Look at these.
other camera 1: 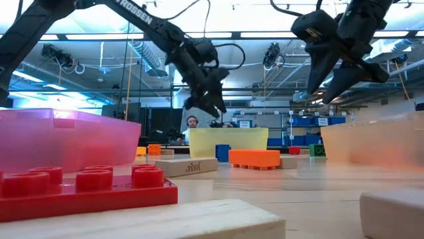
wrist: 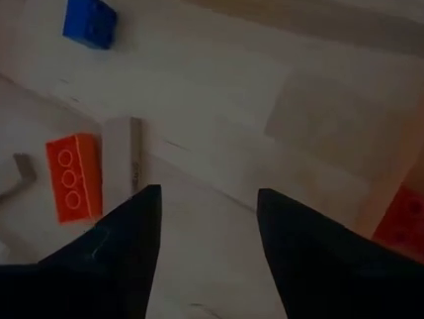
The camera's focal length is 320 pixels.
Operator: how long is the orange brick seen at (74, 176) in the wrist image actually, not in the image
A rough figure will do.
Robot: Roughly 6 cm.
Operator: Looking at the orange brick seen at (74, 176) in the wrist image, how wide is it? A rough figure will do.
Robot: Roughly 4 cm.
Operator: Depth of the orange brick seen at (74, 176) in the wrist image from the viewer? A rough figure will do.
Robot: Roughly 24 cm.
